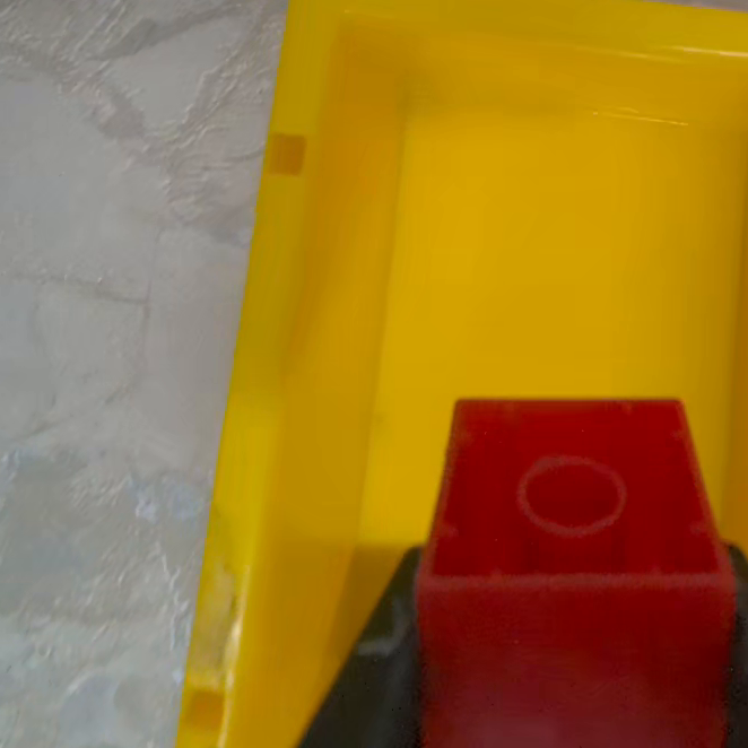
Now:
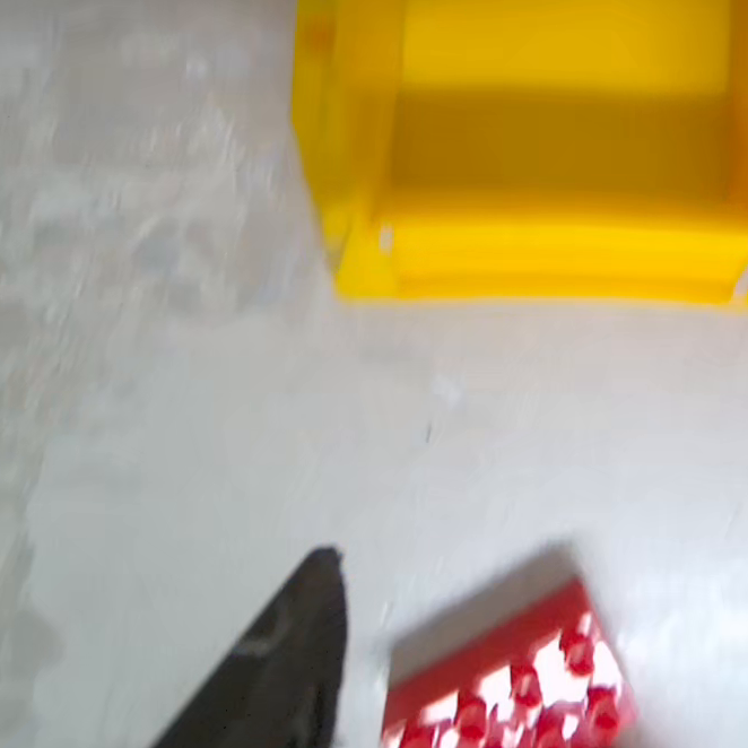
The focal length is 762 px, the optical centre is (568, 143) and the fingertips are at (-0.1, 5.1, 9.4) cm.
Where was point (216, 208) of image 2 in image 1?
[151, 666]
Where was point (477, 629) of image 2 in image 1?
out of view
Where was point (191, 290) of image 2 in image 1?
out of view
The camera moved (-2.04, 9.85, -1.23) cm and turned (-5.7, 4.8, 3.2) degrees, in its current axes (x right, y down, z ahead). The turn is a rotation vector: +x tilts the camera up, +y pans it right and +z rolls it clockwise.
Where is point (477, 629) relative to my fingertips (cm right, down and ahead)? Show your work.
Match in image 1: out of view, so can't triangulate
Depth ≈ 22.4 cm
Right of the camera ≈ -2.7 cm
Down from the camera ≈ 13.4 cm
From the fingertips = (right, down, depth) - fingertips = (-2.7, 13.4, 22.4) - (-0.1, 5.1, 9.4) = (-2.6, 8.3, 13.0) cm
Between the fingers? no
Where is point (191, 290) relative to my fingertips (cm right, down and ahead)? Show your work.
Match in image 1: out of view, so can't triangulate
Depth ≈ 21.4 cm
Right of the camera ≈ -10.6 cm
Down from the camera ≈ 3.9 cm
From the fingertips = (right, down, depth) - fingertips = (-10.6, 3.9, 21.4) - (-0.1, 5.1, 9.4) = (-10.5, -1.2, 12.0) cm
Between the fingers? no
